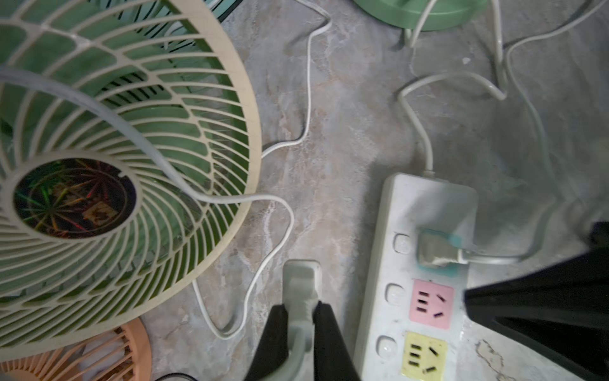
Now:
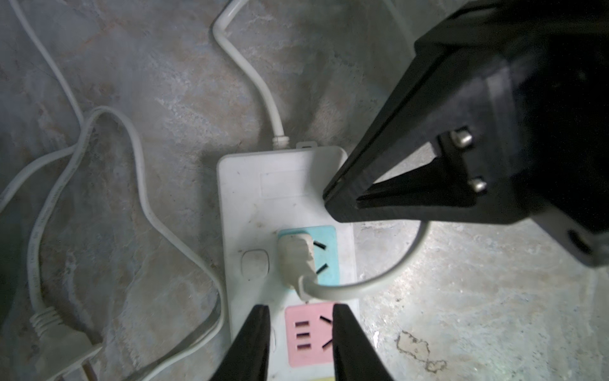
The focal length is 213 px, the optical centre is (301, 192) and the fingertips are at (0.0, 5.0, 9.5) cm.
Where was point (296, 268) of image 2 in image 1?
[434, 255]
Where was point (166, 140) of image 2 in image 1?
[348, 152]
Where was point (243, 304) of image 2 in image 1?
[388, 266]
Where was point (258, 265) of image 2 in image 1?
[405, 244]
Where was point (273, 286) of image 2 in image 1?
[411, 262]
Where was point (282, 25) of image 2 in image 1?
[440, 102]
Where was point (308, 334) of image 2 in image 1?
[426, 302]
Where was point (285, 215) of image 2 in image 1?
[427, 219]
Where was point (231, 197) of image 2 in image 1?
[398, 197]
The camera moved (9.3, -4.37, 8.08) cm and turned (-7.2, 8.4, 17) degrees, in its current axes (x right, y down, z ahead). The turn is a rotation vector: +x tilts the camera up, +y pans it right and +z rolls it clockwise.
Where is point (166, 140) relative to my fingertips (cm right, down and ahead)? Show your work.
In image 1: (348, 152)
Lens distortion: small
Without the rotation = (348, 152) rotated by (7.2, -8.4, -17) degrees = (300, 117)
Shift in x = 300 - 166 = 134 px
Pixels from centre = 300 - 301 = -1 px
Depth = (focal length × move right - pixels from centre × move ahead) / shift = (213 × 9.3 - (-1) × 8.08) / 134 = (1980.9 - (-8.08)) / 134 = 1988.98 / 134 = 14.8 cm
Right of the camera ≈ -9.3 cm
Down from the camera ≈ -3.4 cm
From the fingertips = (right, down, depth) - fingertips = (-9.3, -3.4, 14.8) - (0.0, 5.0, 9.5) = (-9.3, -8.4, 5.3) cm
Between the fingers? no
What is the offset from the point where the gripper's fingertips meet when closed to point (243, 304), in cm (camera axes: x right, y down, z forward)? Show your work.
In image 1: (388, 266)
Lens distortion: small
Without the rotation = (388, 266) rotated by (7.2, -8.4, -17) degrees = (364, 213)
Shift in x = 364 - 243 = 121 px
Pixels from centre = 364 - 301 = 63 px
Depth = (focal length × move right - pixels from centre × move ahead) / shift = (213 × 9.3 - 63 × 8.08) / 121 = (1980.9 - 509.04) / 121 = 1471.86 / 121 = 12.2 cm
Right of the camera ≈ -3.3 cm
Down from the camera ≈ 6.0 cm
From the fingertips = (right, down, depth) - fingertips = (-3.3, 6.0, 12.2) - (0.0, 5.0, 9.5) = (-3.3, 1.0, 2.7) cm
Between the fingers? no
